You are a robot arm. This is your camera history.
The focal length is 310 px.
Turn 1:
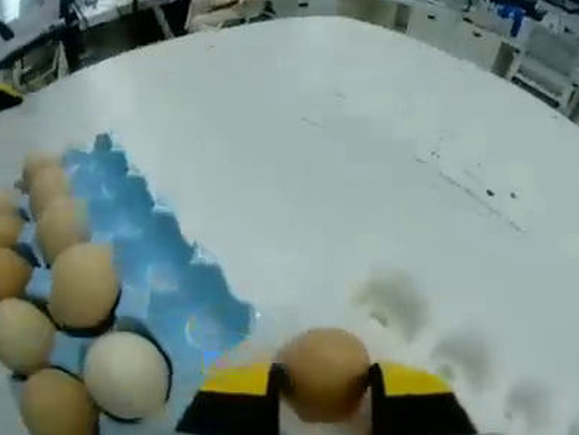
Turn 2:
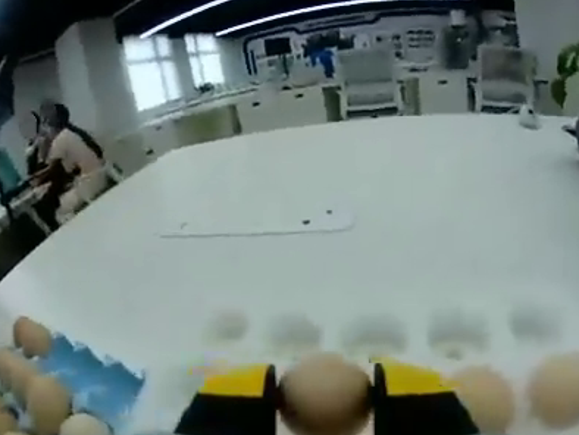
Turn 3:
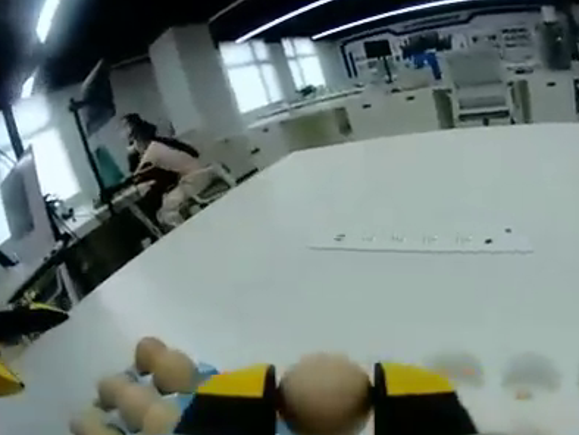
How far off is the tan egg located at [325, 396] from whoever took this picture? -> 9.7 centimeters
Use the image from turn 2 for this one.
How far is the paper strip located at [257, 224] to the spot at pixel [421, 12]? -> 662.2 centimeters
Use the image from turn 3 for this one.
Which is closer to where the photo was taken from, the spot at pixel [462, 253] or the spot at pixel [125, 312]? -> the spot at pixel [462, 253]
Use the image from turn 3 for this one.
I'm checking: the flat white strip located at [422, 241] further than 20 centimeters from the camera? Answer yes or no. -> yes
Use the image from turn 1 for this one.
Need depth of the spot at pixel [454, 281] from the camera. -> 19.1 centimeters
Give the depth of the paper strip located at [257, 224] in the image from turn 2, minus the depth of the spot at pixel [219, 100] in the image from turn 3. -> -376.4 centimeters
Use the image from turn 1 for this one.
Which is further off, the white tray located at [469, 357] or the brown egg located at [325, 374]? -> the white tray
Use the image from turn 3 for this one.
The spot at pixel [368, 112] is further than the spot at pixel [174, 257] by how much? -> 185.6 centimeters
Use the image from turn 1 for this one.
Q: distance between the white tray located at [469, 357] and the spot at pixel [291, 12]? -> 375.6 centimeters
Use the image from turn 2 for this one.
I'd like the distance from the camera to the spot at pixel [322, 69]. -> 237.5 centimeters
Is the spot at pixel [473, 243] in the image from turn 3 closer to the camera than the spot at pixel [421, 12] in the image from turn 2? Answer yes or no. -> yes
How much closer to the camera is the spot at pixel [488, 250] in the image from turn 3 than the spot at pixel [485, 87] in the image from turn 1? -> 25.3 centimeters
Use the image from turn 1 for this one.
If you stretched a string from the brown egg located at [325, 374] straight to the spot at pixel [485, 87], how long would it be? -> 69.0 centimeters
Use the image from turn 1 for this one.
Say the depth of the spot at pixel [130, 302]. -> 13.5 centimeters
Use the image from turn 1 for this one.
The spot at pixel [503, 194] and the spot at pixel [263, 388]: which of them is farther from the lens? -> the spot at pixel [503, 194]
